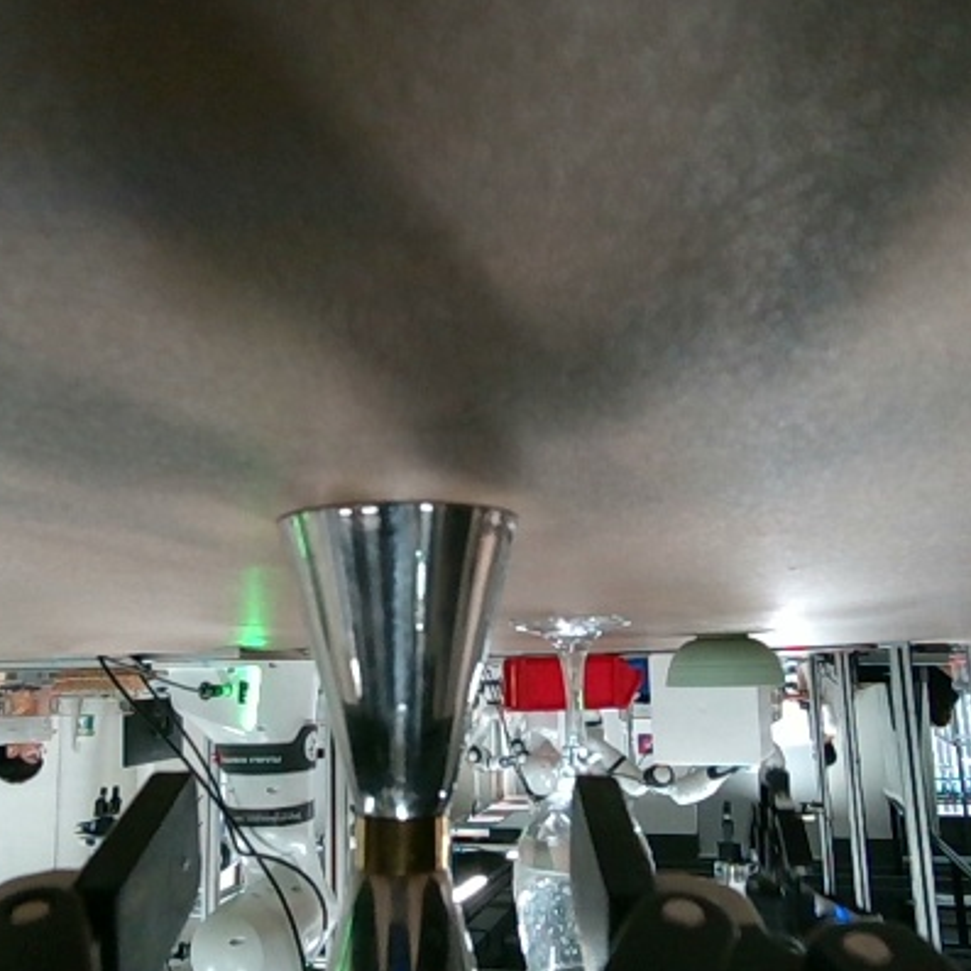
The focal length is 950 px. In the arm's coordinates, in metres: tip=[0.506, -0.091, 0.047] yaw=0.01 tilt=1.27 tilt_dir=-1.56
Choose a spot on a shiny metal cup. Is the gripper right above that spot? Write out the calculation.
Shiny metal cup: at (402, 575)
Where the gripper would land: (372, 593)
Offset right in the image ≈ 0.007 m
Offset up in the image ≈ 0.025 m
Image right, in the arm's axes = (cos(yaw), sin(yaw)) = (cos(0.01), sin(0.01)) = (1.000, 0.010)
Image up, in the arm's axes = (-sin(yaw), cos(yaw)) = (-0.010, 1.000)
Move = offset right × image right + offset up × image up = 0.007 × (1.000, 0.010) + 0.025 × (-0.010, 1.000) = (0.007, 0.025) m
Goal = tip + move = (0.506, -0.091) + (0.007, 0.025) = (0.513, -0.066) m
Length of the move = √(0.007² + 0.025²) = 0.026 m
Lined up (within 0.02 m)? 0.026 ≥ 0.02, so no
